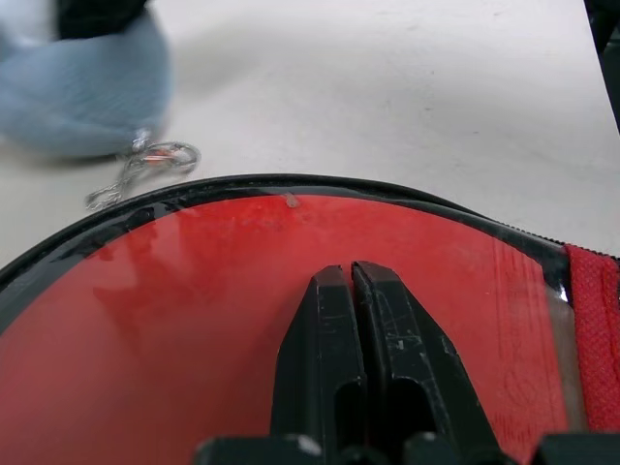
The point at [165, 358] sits 0.09 m from the camera.
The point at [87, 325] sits 0.10 m from the camera.
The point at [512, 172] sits 0.16 m from the camera.
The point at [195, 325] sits 0.10 m from the camera.
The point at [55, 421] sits 0.09 m from the camera.
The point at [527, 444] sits 0.08 m from the camera.
